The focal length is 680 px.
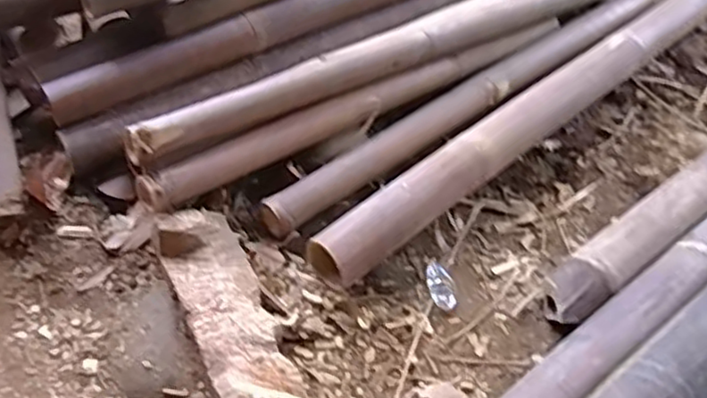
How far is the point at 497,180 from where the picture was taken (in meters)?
1.048

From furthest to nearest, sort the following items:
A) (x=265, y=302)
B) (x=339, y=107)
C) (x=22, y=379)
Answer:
(x=339, y=107)
(x=265, y=302)
(x=22, y=379)

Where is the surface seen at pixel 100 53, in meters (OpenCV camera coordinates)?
(-0.362, -0.207, 0.916)

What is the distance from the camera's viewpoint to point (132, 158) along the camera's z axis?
0.823 metres

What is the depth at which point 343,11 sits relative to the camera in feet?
3.609

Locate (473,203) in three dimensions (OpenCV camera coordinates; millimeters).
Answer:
(161, 3, 1005)

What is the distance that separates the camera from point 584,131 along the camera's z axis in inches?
44.59

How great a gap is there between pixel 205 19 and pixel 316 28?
196 millimetres

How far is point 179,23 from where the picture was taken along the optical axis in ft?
3.103

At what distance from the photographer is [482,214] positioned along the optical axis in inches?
39.34

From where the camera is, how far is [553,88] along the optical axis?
1072mm

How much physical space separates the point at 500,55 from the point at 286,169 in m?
0.419

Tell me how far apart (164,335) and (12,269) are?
222mm

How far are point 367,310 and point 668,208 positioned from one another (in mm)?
414

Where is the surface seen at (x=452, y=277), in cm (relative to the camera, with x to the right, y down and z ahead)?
(11.8, 9.6, 91.4)

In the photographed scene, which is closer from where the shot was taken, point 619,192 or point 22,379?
point 22,379

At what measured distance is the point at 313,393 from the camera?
2.619ft

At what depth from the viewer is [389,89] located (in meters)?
1.032

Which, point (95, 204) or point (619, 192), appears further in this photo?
point (619, 192)

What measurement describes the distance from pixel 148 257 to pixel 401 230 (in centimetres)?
32.7

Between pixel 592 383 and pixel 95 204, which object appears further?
pixel 95 204

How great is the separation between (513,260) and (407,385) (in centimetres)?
23.9

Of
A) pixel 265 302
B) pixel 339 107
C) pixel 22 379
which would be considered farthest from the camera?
pixel 339 107
